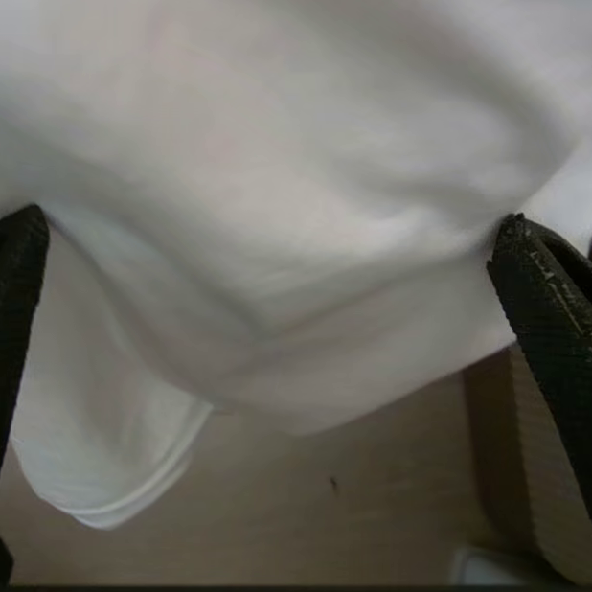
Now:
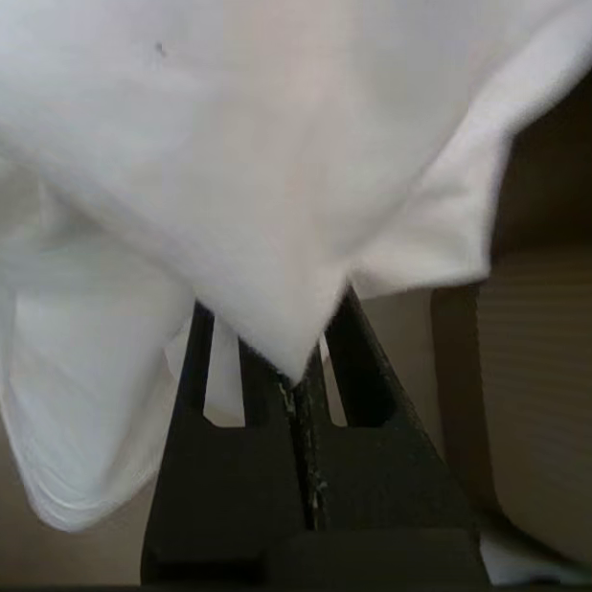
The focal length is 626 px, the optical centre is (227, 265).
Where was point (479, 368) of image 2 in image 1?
[515, 405]
